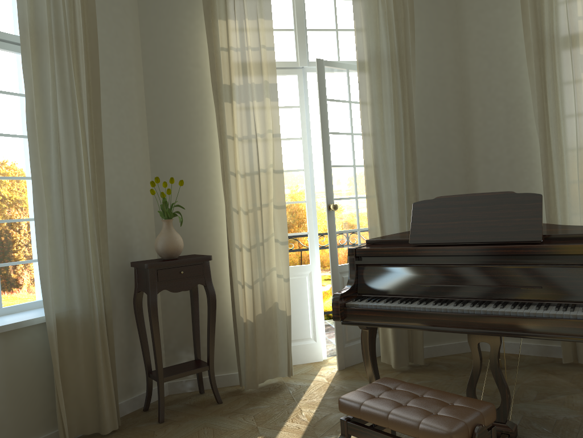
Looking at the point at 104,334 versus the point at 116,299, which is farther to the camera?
the point at 116,299

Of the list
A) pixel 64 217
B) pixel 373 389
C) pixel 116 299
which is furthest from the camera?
pixel 116 299

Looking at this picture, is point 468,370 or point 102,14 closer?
point 102,14

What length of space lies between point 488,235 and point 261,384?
2308 mm

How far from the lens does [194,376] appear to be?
4134 mm

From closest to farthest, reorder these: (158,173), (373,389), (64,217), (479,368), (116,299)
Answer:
(373,389)
(479,368)
(64,217)
(116,299)
(158,173)

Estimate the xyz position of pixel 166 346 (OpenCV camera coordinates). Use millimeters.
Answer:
(-1012, 1030, 4088)

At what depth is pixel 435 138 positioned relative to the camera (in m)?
4.56

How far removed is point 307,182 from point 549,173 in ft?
6.63

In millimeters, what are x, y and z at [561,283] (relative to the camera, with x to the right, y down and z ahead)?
(1347, 320, 2522)

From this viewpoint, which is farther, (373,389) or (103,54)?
(103,54)

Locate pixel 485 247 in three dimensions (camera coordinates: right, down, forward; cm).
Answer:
(104, 15, 271)

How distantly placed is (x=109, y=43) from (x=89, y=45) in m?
0.37

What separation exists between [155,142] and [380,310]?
230 cm

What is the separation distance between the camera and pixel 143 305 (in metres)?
3.93

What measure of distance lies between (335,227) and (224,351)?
1405mm

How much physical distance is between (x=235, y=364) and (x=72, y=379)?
135 cm

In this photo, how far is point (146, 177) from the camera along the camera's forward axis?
4012 mm

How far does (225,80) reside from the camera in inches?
158

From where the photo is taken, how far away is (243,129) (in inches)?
158

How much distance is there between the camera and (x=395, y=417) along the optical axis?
2063 millimetres

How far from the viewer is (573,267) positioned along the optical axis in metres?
2.50

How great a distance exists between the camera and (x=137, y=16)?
402cm
